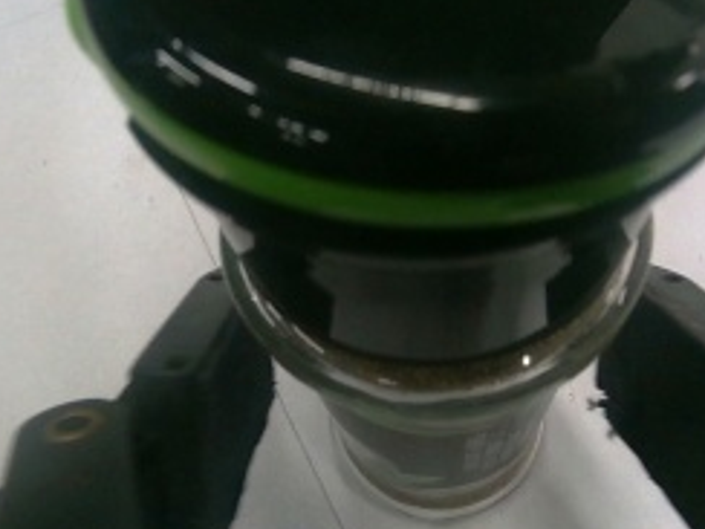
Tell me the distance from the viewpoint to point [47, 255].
About 16.1 centimeters.

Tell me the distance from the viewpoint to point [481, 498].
About 11.8 centimeters.

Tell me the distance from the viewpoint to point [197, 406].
About 6.8 centimeters.

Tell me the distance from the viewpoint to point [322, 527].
About 12.1 centimeters.

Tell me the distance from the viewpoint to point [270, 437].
About 13.1 centimeters.

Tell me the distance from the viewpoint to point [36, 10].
About 21.0 centimeters.

